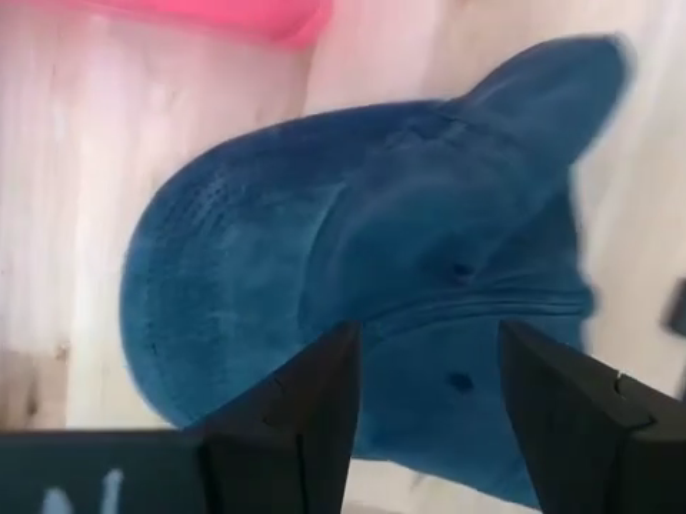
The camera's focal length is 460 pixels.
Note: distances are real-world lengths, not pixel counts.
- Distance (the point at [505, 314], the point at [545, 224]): 35 millimeters
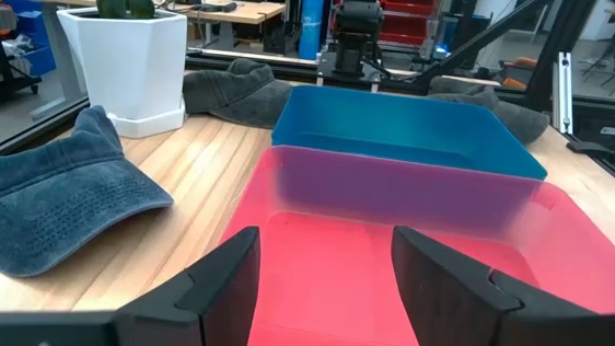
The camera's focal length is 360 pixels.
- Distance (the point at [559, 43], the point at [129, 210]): 762 millimeters
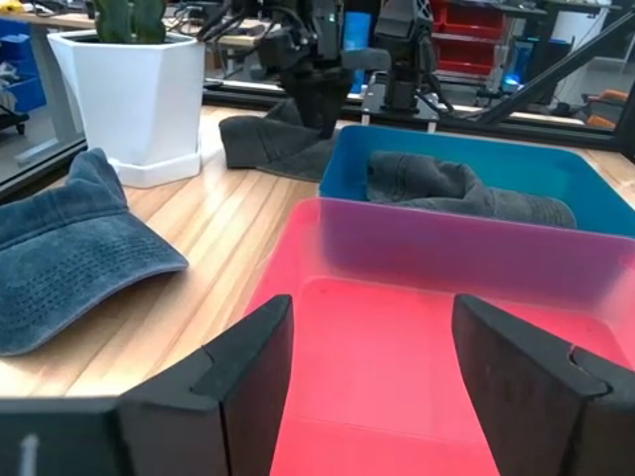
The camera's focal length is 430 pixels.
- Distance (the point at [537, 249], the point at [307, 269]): 174 millimeters
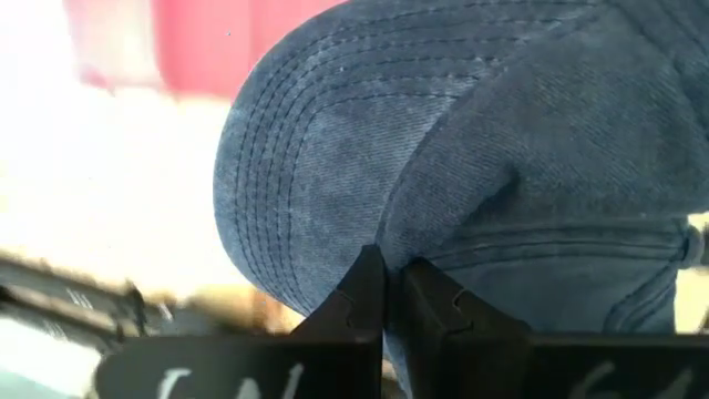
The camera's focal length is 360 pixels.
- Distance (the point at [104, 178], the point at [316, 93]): 344 millimeters
